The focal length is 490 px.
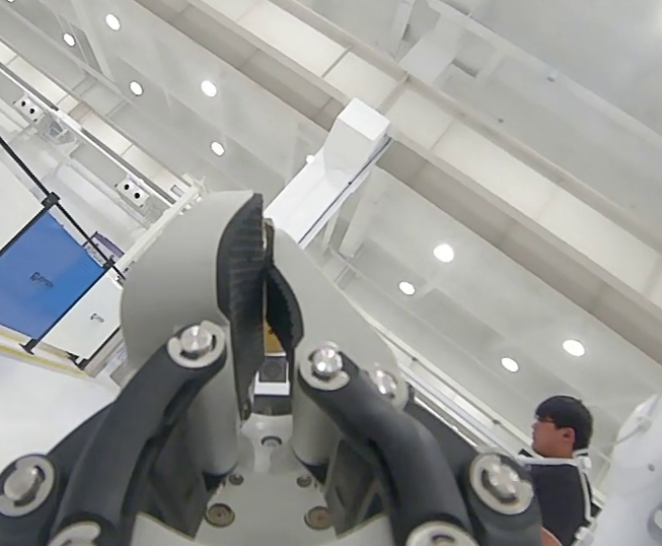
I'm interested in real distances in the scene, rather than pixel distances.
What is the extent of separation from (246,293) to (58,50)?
8.577 meters

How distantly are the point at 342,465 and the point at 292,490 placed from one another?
0.020 meters

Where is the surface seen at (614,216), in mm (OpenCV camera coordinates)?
(2779, -555, 4948)

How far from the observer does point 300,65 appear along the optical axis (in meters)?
5.259

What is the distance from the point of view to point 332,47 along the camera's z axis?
206.29 inches

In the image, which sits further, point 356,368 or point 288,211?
point 288,211

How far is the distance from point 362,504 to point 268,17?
6085 mm

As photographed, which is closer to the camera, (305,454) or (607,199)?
(305,454)

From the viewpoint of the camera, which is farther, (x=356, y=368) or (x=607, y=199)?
(x=607, y=199)

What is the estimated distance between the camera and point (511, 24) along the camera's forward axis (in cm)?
411.7

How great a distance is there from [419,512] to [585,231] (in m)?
5.432

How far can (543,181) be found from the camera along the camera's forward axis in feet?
16.237

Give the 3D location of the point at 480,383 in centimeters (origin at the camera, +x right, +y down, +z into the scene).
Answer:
(210.9, 156.0, 723.6)

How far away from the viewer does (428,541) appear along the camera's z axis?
72 mm

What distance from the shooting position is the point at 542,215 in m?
4.889

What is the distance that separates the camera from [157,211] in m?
6.344

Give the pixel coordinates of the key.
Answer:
(274, 339)

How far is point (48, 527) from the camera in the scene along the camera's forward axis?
7.4cm
